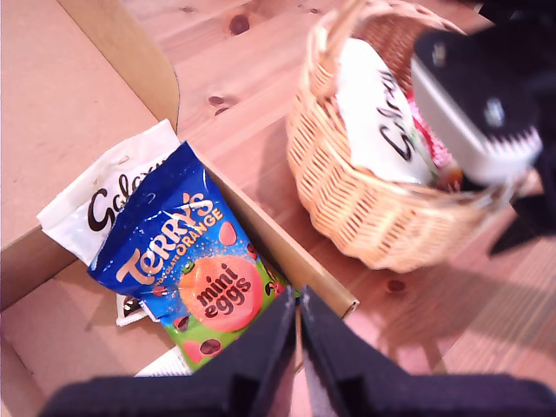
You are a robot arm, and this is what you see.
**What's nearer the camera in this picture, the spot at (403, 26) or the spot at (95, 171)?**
The spot at (95, 171).

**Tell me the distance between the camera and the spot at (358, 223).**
29.5cm.

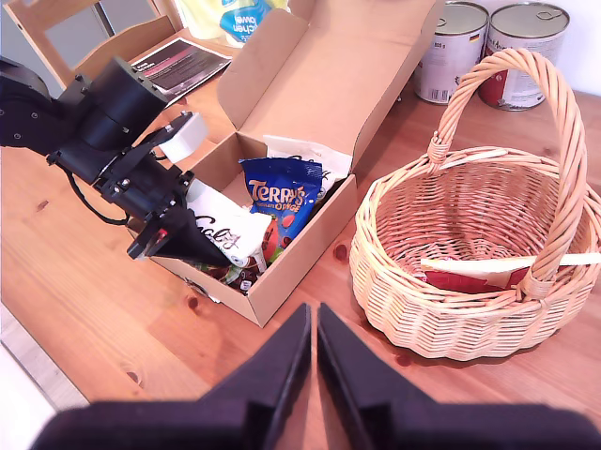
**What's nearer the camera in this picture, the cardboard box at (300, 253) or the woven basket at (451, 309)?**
The woven basket.

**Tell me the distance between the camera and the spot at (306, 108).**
57.1cm.

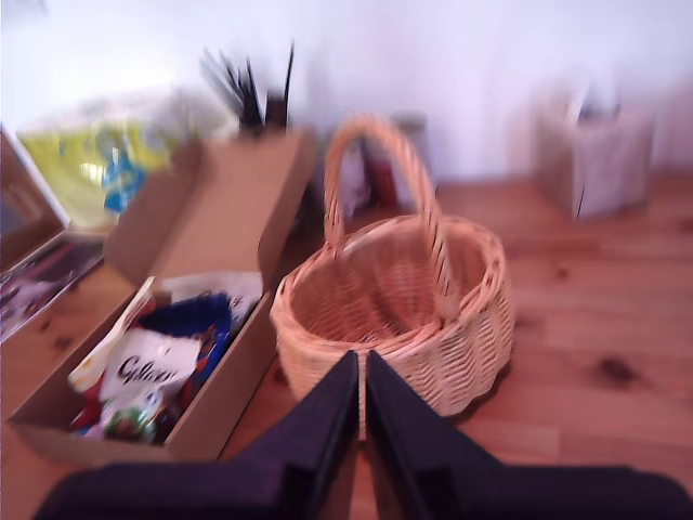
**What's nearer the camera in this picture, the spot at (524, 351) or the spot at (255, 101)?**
The spot at (524, 351).

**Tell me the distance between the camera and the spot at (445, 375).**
38.7cm.

